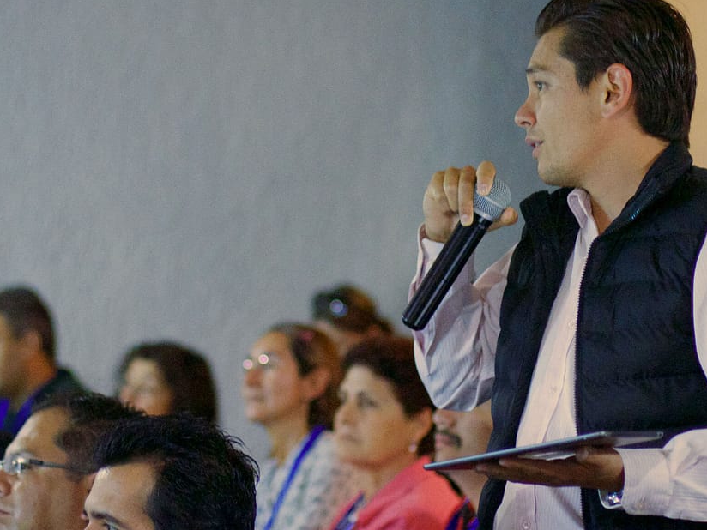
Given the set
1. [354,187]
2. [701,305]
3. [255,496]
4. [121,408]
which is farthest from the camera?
[354,187]

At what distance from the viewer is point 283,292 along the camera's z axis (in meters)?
8.14

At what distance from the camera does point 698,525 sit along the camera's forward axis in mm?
2942

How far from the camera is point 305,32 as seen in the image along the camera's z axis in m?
7.87

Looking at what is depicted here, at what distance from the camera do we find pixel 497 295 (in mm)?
3721

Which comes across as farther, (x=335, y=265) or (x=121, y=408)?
(x=335, y=265)

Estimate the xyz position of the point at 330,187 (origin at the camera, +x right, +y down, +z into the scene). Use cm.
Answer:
(-8, -28, 791)

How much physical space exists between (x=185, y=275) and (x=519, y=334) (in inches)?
192

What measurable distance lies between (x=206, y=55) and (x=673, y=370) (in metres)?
5.25

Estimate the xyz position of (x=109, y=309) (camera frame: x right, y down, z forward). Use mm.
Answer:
(-893, 162, 8069)

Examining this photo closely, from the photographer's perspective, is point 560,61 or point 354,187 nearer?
point 560,61

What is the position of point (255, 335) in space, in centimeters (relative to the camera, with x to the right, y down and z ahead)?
(-36, 26, 815)

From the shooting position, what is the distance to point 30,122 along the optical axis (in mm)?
7998

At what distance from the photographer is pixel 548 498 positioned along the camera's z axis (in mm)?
3215

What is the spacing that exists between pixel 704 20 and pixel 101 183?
3.19 m

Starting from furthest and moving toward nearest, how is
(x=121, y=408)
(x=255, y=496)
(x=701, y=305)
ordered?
(x=121, y=408) → (x=255, y=496) → (x=701, y=305)

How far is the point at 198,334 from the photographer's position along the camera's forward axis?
8115mm

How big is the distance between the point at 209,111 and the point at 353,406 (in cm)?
219

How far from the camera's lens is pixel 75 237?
26.4 feet

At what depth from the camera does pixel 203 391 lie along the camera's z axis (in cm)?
774

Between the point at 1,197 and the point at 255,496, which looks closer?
the point at 255,496

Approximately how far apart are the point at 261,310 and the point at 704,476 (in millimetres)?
5466

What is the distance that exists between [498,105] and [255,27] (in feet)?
4.24
